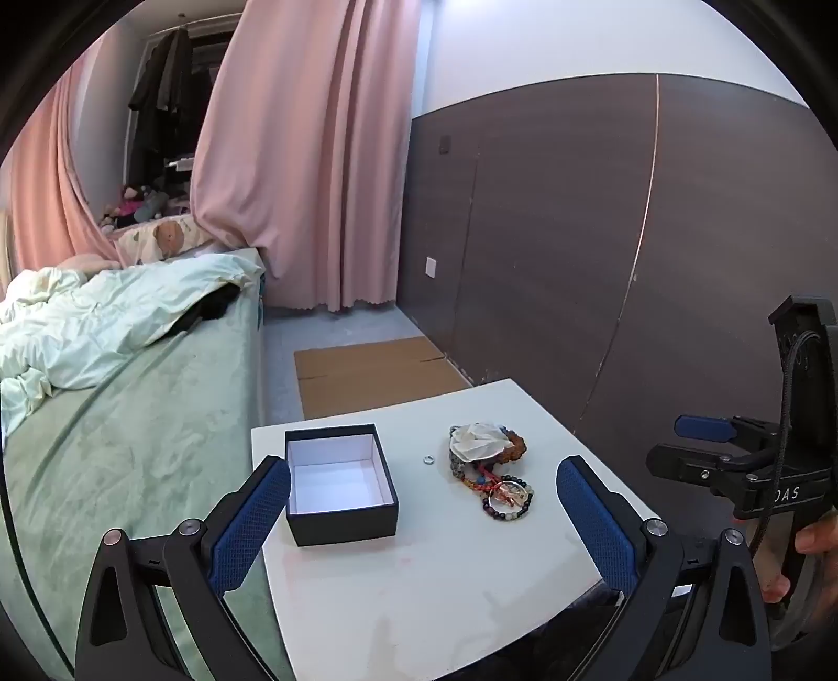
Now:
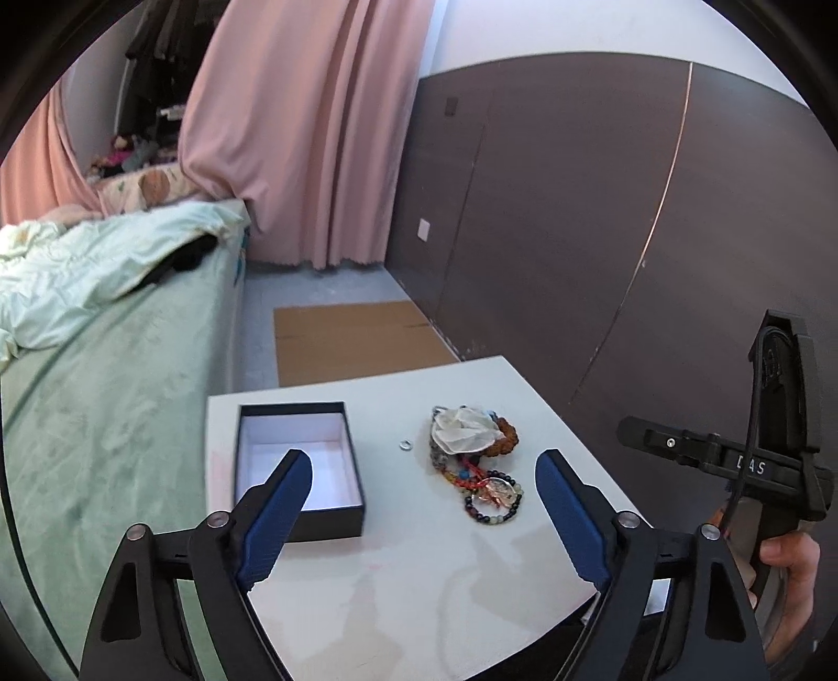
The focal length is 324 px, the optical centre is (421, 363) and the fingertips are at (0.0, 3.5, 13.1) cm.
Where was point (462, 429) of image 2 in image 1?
[475, 441]
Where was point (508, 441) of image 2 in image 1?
[517, 449]
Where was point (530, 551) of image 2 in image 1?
[541, 541]
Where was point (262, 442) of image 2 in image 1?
[304, 463]
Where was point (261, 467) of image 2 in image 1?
[305, 484]
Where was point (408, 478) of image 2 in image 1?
[432, 486]
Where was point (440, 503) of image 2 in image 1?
[461, 505]
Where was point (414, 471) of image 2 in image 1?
[436, 481]
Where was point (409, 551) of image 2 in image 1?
[436, 546]
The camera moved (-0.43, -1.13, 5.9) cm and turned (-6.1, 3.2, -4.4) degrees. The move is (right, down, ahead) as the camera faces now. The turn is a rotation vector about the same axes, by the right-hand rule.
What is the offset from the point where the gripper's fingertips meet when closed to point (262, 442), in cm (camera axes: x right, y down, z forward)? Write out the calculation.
Same point in image 1: (304, 463)
Lens distortion: noticeable, but triangulation still works here
Corrected for the turn = (304, 463) rotated by (6.1, -3.2, 4.4) degrees = (280, 418)
Disparity in y = 418 - 442 = -24 px
Pixels from centre = 418 - 363 = 55 px
Depth = (focal length * move down - pixels from centre * move ahead) / disparity = (324 * (-1.13) - 55 * 5.9) / (-24) = (-366.12 - 324.5) / (-24) = -690.62 / (-24) = 28.8 cm
Right of the camera ≈ -15.8 cm
Down from the camera ≈ 7.8 cm
From the fingertips = (right, down, depth) - fingertips = (-15.8, 7.8, 28.8) - (0.0, 3.5, 13.1) = (-15.8, 4.3, 15.7) cm
Between the fingers? no
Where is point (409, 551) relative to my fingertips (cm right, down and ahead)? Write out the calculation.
Same point in image 1: (436, 546)
Lens distortion: noticeable, but triangulation still works here
Corrected for the turn = (436, 546) rotated by (6.1, -3.2, 4.4) degrees = (406, 503)
Disparity in y = 503 - 551 = -48 px
Pixels from centre = 503 - 363 = 140 px
Depth = (focal length * move down - pixels from centre * move ahead) / disparity = (324 * (-1.13) - 140 * 5.9) / (-48) = (-366.12 - 826) / (-48) = -1192.12 / (-48) = 24.8 cm
Right of the camera ≈ -1.0 cm
Down from the camera ≈ 16.4 cm
From the fingertips = (right, down, depth) - fingertips = (-1.0, 16.4, 24.8) - (0.0, 3.5, 13.1) = (-1.0, 12.9, 11.7) cm
Between the fingers? no
